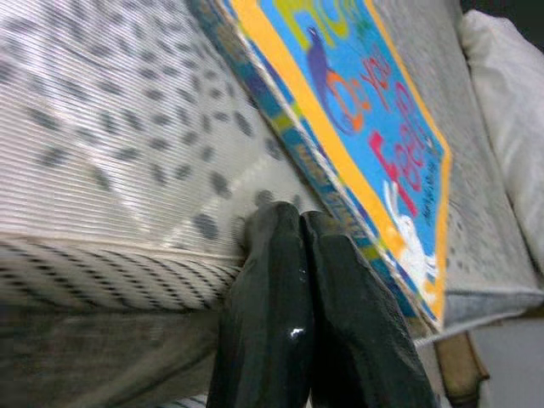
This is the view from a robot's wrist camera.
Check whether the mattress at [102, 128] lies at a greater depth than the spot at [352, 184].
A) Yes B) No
B) No
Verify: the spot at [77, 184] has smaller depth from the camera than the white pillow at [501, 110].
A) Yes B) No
A) Yes
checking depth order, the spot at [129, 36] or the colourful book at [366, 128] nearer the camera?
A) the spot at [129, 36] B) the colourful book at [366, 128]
A) the spot at [129, 36]
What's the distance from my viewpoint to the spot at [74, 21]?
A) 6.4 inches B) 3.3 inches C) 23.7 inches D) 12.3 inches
B) 3.3 inches
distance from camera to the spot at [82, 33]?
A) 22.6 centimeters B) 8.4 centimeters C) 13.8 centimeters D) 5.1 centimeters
B) 8.4 centimeters
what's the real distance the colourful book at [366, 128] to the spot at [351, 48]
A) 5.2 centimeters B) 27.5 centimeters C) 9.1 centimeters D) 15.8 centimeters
A) 5.2 centimeters
